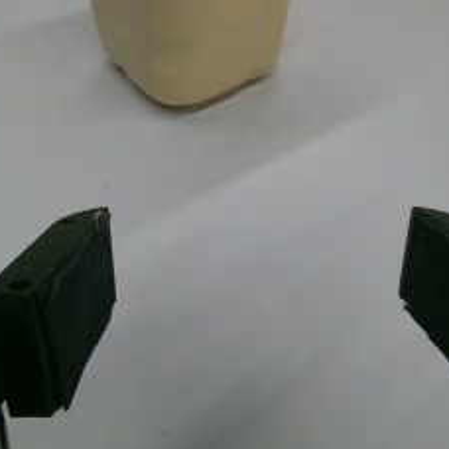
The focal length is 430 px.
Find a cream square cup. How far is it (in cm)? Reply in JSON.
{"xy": [190, 46], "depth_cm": 19.3}
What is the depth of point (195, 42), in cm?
19.2
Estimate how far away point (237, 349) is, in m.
0.154
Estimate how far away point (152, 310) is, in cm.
16.1
